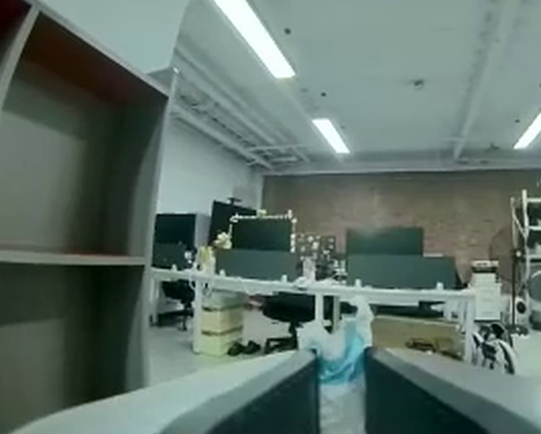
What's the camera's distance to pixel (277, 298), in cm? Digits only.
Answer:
280.9
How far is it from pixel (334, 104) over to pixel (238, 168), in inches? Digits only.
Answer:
85.2
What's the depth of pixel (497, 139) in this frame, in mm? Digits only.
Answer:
3736
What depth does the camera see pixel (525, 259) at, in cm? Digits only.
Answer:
343.8
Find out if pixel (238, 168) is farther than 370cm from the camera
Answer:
Yes
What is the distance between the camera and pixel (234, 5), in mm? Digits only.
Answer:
1635
